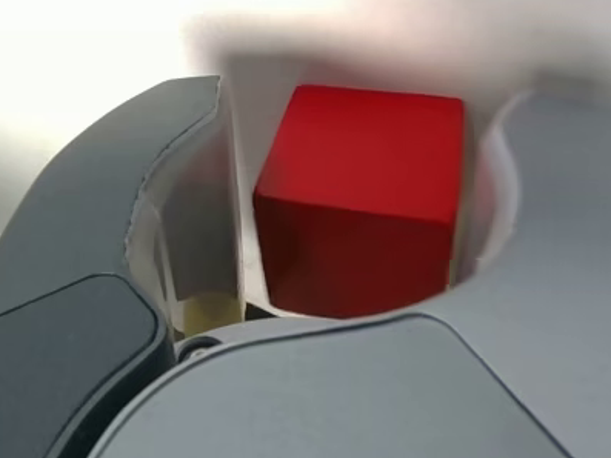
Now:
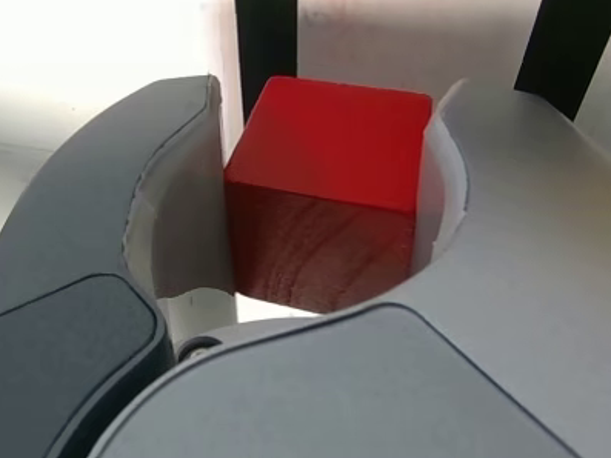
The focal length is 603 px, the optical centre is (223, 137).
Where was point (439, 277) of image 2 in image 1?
on the gripper
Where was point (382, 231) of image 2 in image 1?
moved
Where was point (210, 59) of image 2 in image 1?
hidden
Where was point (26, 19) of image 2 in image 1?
out of view
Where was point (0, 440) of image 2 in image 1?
on the gripper
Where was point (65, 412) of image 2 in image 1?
on the gripper
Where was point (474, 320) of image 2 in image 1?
on the gripper
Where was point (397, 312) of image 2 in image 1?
on the gripper
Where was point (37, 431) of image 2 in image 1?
on the gripper
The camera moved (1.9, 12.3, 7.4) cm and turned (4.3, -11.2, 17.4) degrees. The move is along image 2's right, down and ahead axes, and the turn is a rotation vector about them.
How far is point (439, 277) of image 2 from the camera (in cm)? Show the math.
Same point in image 1: it moves with the camera, so can't triangulate
Estimated depth ≈ 6.7 cm
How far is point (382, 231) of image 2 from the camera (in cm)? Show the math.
Same point in image 1: it moved, so can't triangulate
Estimated depth ≈ 11.3 cm
